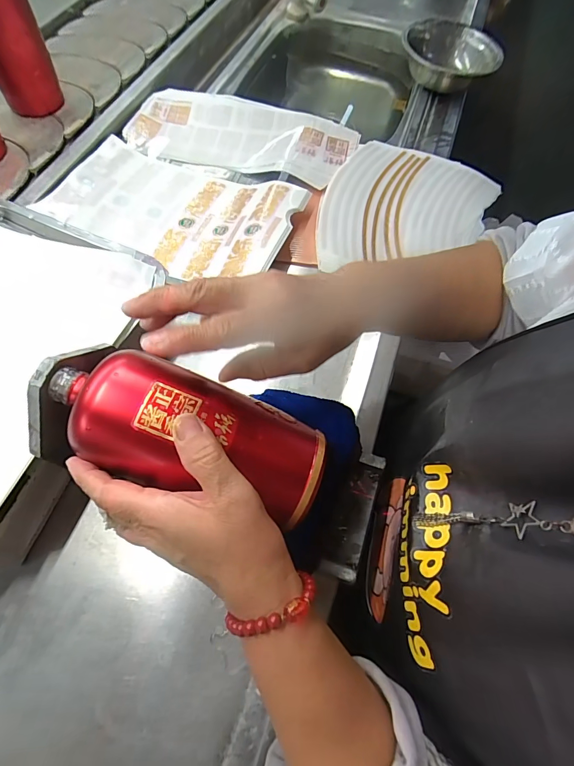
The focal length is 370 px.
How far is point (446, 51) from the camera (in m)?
0.610
